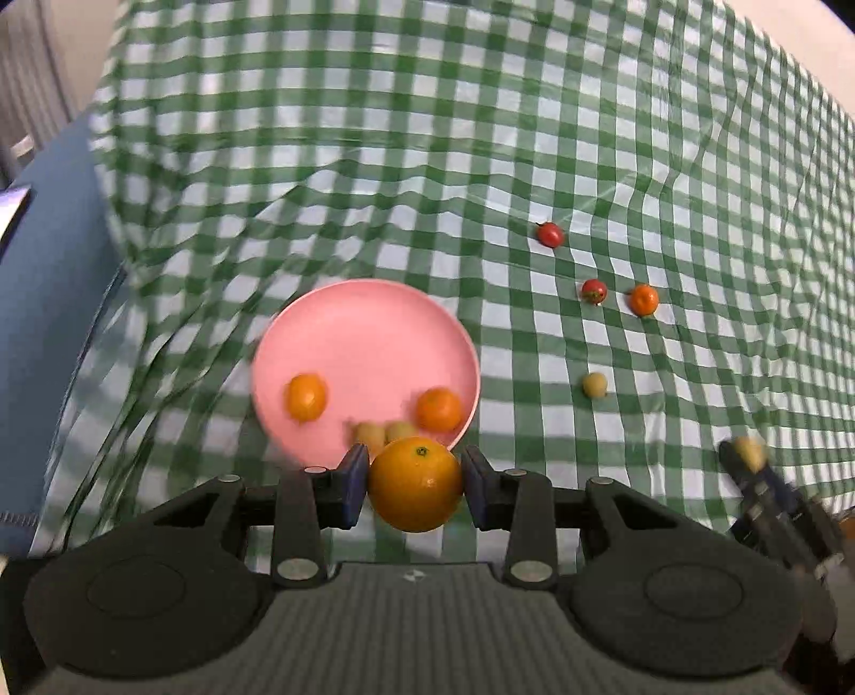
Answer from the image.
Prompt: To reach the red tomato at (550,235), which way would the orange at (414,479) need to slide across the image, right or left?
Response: right

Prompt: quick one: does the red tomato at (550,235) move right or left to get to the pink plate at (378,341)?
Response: left

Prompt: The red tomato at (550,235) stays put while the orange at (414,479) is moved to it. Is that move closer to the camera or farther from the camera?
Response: farther

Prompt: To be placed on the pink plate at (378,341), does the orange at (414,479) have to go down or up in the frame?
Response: up

